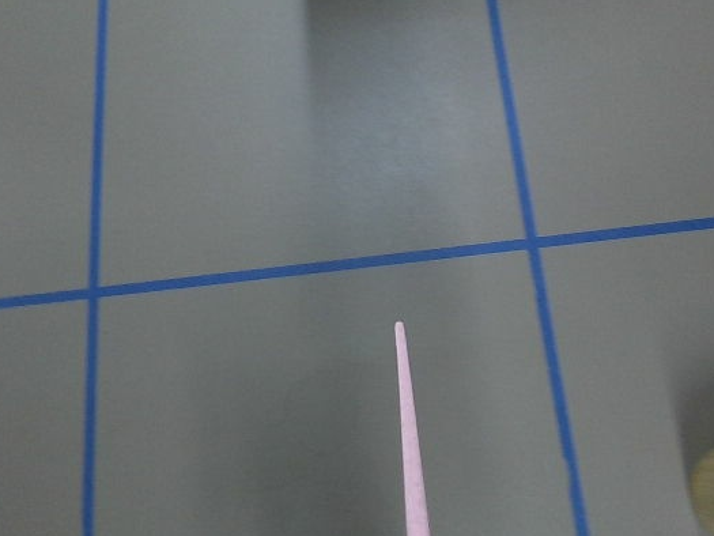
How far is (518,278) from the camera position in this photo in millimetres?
542

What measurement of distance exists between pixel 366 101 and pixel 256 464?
348 millimetres

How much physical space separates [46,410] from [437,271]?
365 mm

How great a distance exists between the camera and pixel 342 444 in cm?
52.0

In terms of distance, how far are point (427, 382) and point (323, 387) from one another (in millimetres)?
89

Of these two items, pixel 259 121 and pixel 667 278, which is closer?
pixel 667 278

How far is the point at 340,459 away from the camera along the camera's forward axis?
517 mm

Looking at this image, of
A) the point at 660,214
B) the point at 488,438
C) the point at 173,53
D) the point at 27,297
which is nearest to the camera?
the point at 488,438

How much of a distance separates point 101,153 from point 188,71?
118mm

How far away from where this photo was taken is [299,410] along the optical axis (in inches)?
20.94

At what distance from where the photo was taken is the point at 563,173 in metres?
0.56

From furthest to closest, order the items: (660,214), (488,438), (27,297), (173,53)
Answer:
(173,53) > (27,297) > (660,214) > (488,438)

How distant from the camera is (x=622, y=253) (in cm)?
53.8

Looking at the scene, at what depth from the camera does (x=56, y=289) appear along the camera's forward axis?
590 millimetres

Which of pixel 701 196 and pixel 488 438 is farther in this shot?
pixel 701 196

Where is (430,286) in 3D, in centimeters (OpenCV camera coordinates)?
(6.4, 1.6, 54.9)

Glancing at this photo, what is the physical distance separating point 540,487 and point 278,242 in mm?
307

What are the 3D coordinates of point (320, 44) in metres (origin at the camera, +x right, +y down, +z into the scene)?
(-0.036, -0.221, 0.632)

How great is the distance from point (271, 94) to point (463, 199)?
0.707ft

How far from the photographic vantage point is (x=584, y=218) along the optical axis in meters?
0.55

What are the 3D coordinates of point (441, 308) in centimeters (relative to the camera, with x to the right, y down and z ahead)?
(7.3, 3.5, 54.3)

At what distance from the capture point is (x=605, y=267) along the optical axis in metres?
0.54
